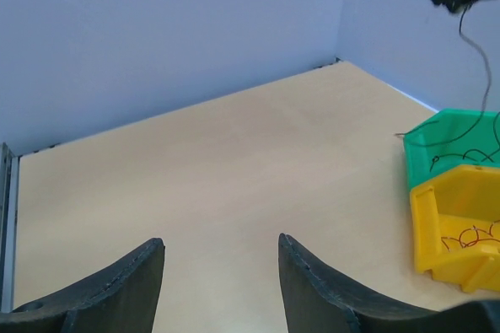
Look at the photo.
Going 40 cm along the direction the fingers point: short of the yellow bin at x=455, y=206 still? no
The yellow bin at x=455, y=206 — left of the gripper or not? no
